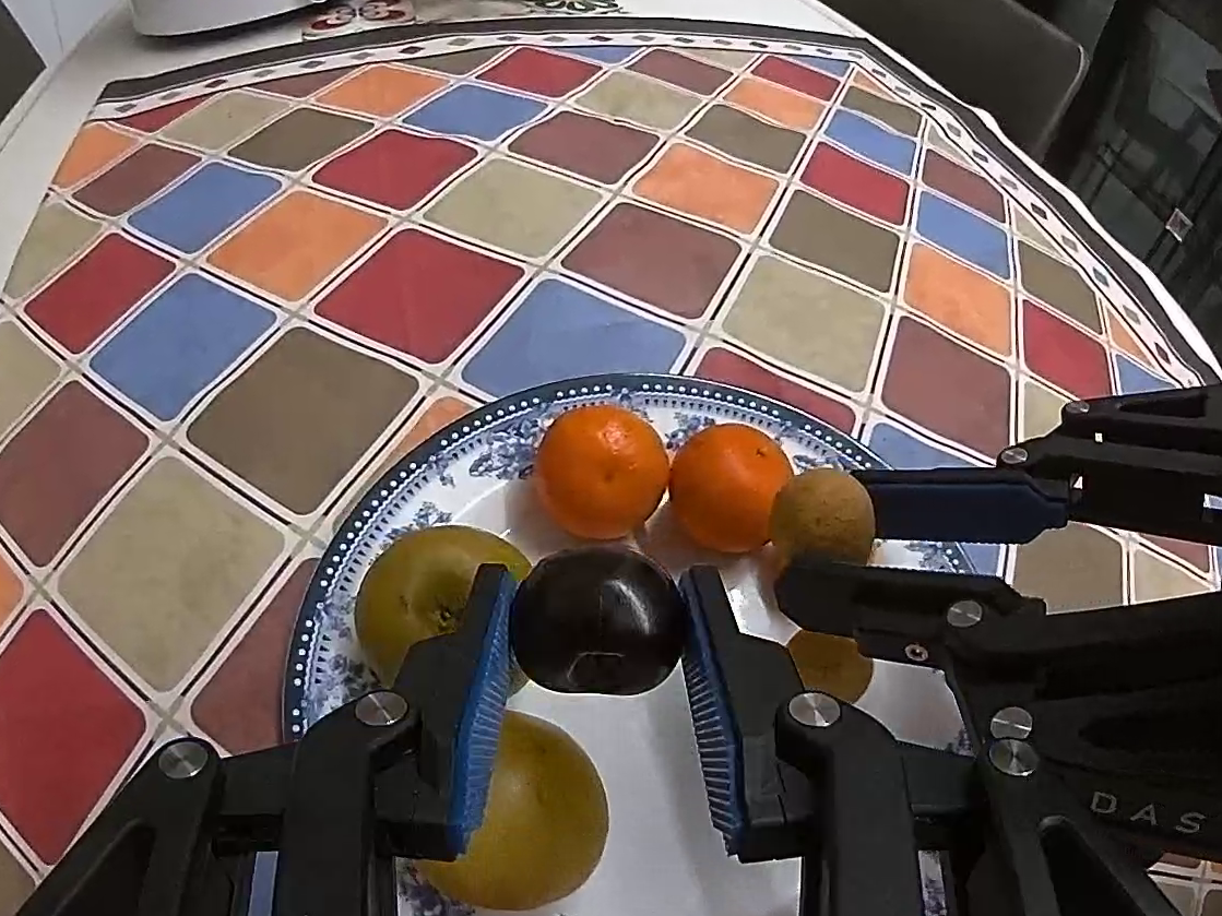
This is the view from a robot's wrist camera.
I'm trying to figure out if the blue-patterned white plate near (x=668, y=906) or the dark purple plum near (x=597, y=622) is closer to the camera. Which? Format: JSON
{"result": "dark purple plum"}
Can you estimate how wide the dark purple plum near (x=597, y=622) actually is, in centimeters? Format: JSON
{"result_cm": 2.9}
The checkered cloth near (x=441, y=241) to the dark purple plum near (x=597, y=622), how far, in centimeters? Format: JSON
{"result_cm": 23.3}
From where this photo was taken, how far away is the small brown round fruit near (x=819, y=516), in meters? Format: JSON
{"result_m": 0.141}
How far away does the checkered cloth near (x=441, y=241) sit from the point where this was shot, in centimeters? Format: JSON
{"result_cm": 29.5}
